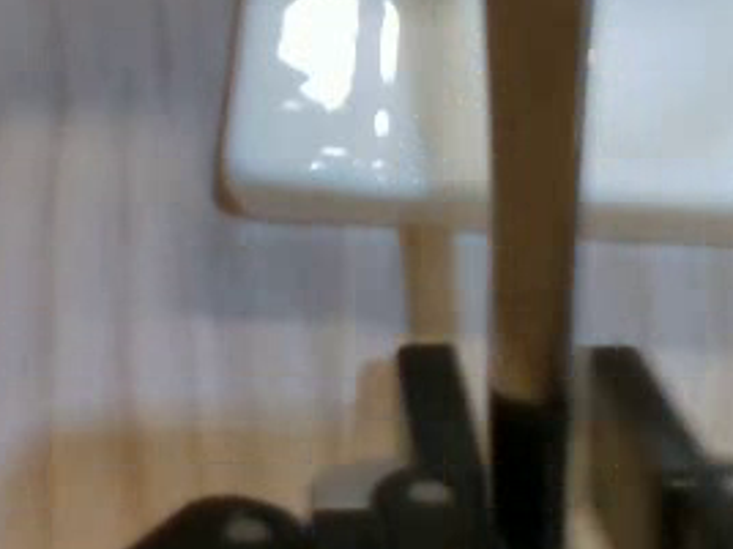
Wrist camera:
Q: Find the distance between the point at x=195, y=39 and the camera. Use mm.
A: About 248 mm.
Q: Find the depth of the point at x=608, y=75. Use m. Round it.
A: About 0.22 m.
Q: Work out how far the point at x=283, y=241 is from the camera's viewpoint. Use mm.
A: About 241 mm.
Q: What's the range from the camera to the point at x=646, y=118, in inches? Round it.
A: About 9 in.
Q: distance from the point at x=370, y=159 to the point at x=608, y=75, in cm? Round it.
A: About 3 cm.
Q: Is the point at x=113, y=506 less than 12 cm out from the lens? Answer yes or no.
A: No.
